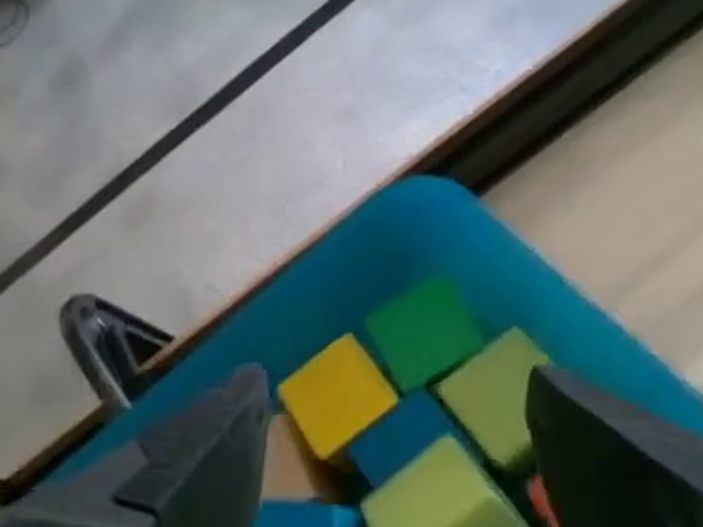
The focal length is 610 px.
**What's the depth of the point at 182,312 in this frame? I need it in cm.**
about 135.5cm

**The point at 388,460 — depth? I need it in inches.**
about 6.8in

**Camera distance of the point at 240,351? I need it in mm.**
about 178mm

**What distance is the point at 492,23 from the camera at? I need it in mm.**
about 1409mm

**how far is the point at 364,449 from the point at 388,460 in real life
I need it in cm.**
about 0.8cm

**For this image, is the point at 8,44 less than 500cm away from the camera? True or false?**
true

